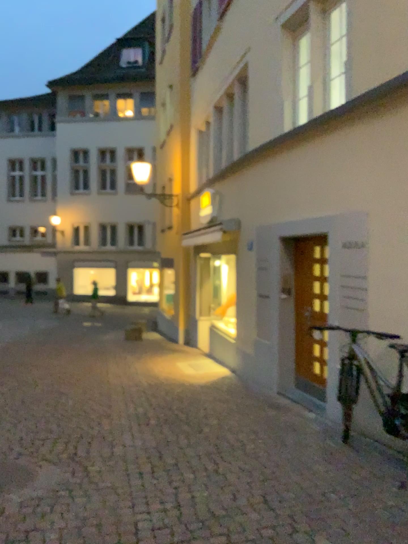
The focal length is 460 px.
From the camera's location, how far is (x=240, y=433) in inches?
174

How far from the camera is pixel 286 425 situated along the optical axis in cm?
466

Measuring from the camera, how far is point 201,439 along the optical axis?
4.26 m

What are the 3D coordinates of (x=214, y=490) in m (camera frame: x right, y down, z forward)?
(0.08, 1.58, 3.21)

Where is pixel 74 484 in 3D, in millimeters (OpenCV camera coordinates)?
(-924, 1568, 3277)

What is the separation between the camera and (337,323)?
4766 millimetres

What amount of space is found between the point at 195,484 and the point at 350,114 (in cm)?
370

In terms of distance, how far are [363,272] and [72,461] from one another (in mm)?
3121

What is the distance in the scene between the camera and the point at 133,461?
376 centimetres

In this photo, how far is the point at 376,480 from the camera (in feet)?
10.9

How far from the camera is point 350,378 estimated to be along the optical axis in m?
4.09

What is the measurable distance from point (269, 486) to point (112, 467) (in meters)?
1.25

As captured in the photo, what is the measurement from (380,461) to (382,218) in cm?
206

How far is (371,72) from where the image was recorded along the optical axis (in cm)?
427

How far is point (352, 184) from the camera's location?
4531 millimetres

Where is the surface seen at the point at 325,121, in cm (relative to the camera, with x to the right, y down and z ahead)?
(133, -158, 497)
